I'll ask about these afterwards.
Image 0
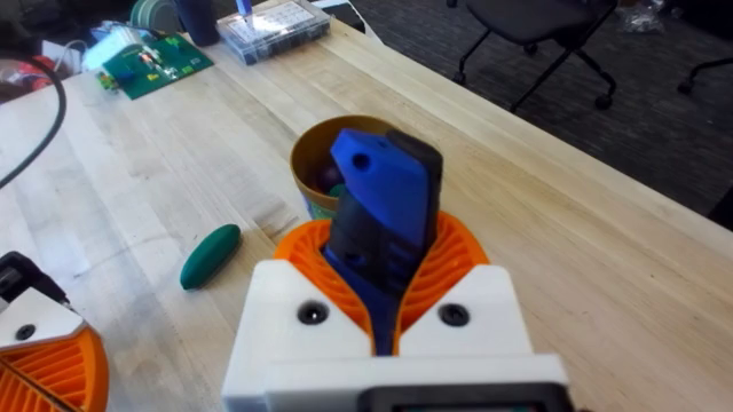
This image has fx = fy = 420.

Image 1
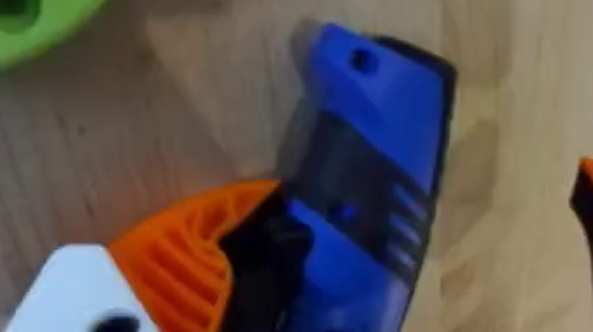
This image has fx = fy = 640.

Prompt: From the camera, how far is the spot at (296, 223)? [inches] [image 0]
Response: 20.9

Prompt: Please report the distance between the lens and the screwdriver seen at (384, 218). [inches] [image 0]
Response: 6.3

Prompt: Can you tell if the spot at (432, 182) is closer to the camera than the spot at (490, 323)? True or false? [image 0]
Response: false

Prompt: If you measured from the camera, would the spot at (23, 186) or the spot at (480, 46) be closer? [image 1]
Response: spot at (23, 186)

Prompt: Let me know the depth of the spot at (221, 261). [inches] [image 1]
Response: 6.8

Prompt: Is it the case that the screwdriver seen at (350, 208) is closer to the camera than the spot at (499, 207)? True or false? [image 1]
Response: true

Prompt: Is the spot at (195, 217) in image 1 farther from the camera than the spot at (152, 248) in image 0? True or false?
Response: false

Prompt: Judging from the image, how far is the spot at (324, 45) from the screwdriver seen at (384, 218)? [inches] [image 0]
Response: 28.9

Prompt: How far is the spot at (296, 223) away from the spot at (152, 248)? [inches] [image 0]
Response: 7.1

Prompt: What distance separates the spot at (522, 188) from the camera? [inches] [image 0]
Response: 21.5

